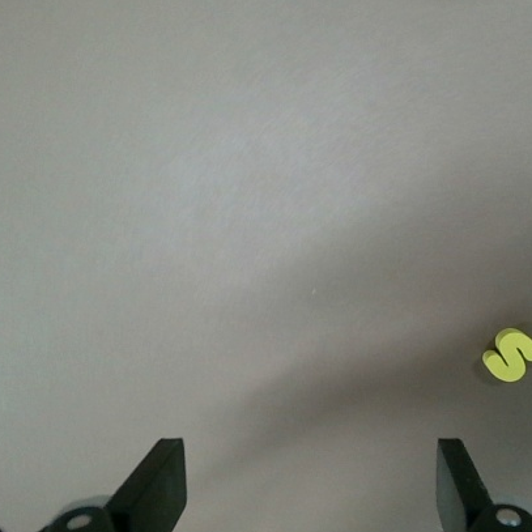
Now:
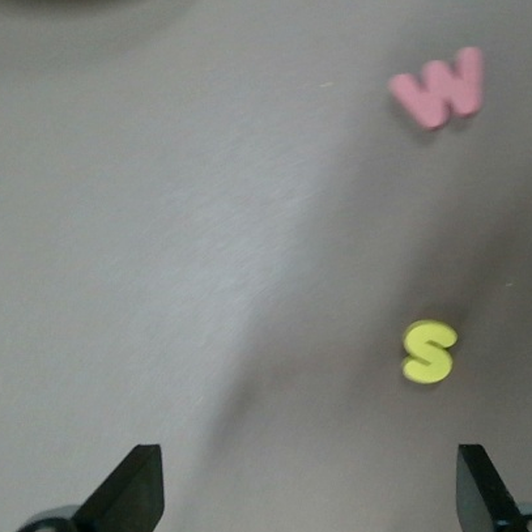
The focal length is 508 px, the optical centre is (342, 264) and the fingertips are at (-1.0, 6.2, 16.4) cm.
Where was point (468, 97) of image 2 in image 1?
out of view
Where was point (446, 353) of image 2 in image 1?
[524, 363]
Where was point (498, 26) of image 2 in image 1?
out of view
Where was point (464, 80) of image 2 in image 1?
out of view
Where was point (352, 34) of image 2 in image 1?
out of view
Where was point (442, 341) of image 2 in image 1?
[527, 354]
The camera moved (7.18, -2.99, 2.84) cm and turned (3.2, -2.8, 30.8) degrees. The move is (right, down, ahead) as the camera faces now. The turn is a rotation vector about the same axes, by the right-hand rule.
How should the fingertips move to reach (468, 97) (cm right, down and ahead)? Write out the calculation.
Same point in image 1: out of view, so can't triangulate
Depth ≈ 19.8 cm
Right of the camera = (x - centre x) × depth / focal length = (468 - 342) × 19.8 / 508 = 4.9 cm
Down from the camera = (y - centre y) × depth / focal length = (97 - 264) × 19.8 / 508 = -6.5 cm
Offset = (right, down, depth) - fingertips = (4.9, -6.5, 19.8) - (-1.0, 6.2, 16.4) = (5.9, -12.7, 3.4) cm
Between the fingers? no
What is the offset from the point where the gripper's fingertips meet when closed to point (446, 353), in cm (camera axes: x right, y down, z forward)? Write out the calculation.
Same point in image 1: (524, 363)
Lens distortion: small
Without the rotation = (524, 363) rotated by (-3.2, 2.8, -30.8) degrees = (586, 276)
Disparity in x = 586 - 446 = 140 px
Pixels from centre = 586 - 342 = 244 px
Depth = (focal length × move right - pixels from centre × move ahead) / disparity = (508 × 7.18 - 244 × 2.84) / 140 = (3647.44 - 692.96) / 140 = 2954.48 / 140 = 21.1 cm
Right of the camera = (x - centre x) × depth / focal length = (446 - 342) × 21.1 / 508 = 4.3 cm
Down from the camera = (y - centre y) × depth / focal length = (353 - 264) × 21.1 / 508 = 3.7 cm
Offset = (right, down, depth) - fingertips = (4.3, 3.7, 21.1) - (-1.0, 6.2, 16.4) = (5.3, -2.5, 4.7) cm
Between the fingers? no
